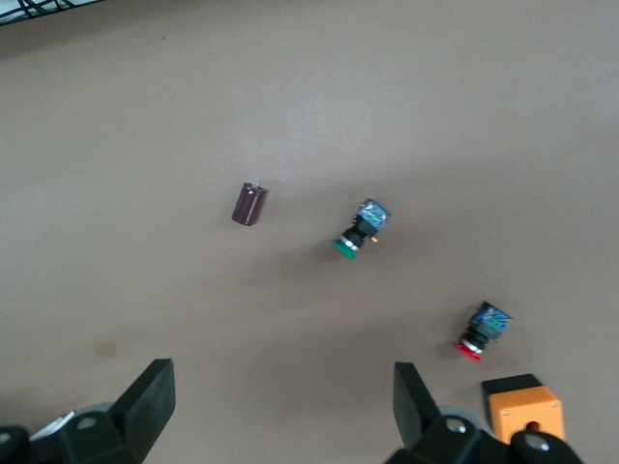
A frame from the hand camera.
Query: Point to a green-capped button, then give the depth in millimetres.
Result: 356,232, 489 mm
